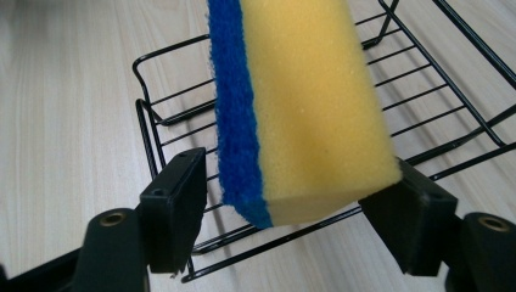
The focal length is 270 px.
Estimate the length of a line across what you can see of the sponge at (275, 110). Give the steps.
True size ≈ 3.4 cm
Endpoints: (216, 115), (377, 104)
Apparent size = √((377 - 216)² + (115 - 104)²) = 161 px
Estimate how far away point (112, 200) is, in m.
0.21
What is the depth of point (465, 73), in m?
0.21
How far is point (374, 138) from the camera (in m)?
0.05
